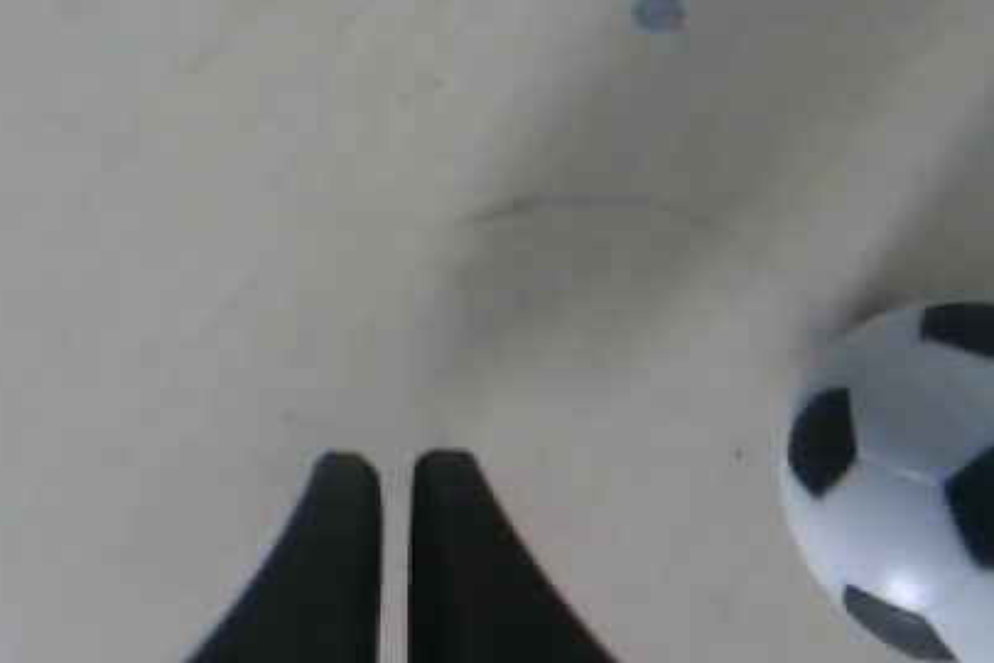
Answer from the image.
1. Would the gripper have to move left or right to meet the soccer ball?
Confirmed: right.
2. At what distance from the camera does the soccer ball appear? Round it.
10 centimetres from the camera.
